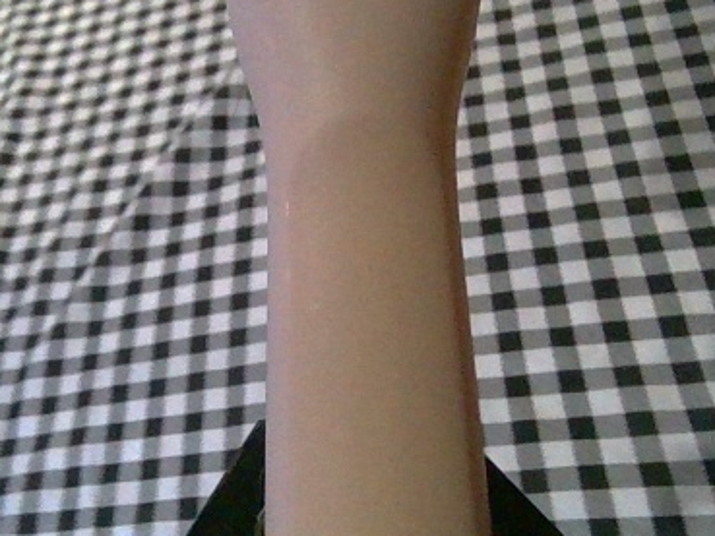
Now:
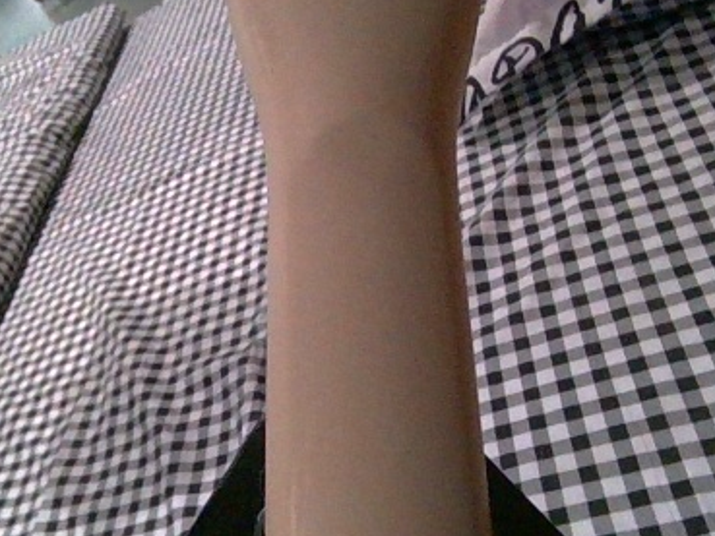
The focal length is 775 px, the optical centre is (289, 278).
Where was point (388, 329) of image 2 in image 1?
moved
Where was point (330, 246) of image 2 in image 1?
moved
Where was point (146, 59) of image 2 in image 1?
out of view
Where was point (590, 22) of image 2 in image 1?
out of view
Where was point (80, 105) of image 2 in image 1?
out of view
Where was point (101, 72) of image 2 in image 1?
out of view
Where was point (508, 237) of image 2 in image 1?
hidden
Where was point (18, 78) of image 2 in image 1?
out of view
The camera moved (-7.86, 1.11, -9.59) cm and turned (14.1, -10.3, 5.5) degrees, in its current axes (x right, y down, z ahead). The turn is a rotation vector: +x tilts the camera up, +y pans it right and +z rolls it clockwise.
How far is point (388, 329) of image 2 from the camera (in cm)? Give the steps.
Same point in image 1: it moved, so can't triangulate
Depth ≈ 7.9 cm
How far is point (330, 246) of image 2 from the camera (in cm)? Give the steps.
Same point in image 1: it moved, so can't triangulate
Depth ≈ 8.4 cm
